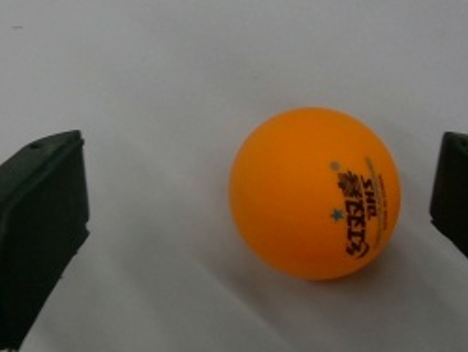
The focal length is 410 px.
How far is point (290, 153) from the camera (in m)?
0.09
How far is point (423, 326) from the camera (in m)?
0.10
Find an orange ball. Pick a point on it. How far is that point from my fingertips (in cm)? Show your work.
Where the fingertips would meet: at (257, 149), depth ≈ 11.2 cm
Orange ball: at (314, 179), depth ≈ 8.1 cm
Ahead = object depth - fingertip depth = 8.1 - 11.2 = -3.1 cm
Right of the fingertips ≈ 0.9 cm
Down from the fingertips ≈ 0.4 cm
Total distance = √(ahead² + right² + down²) = √((-3.1)² + 0.9² + 0.4²) = 3.3 cm
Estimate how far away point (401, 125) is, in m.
0.13
